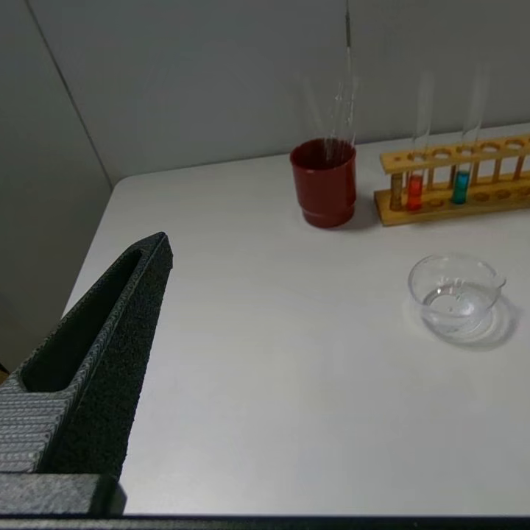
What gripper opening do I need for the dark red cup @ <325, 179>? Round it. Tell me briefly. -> 3 inches wide.
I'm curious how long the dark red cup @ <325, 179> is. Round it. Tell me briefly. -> Maybe 4 inches.
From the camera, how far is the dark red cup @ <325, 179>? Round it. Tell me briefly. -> Approximately 22 inches.
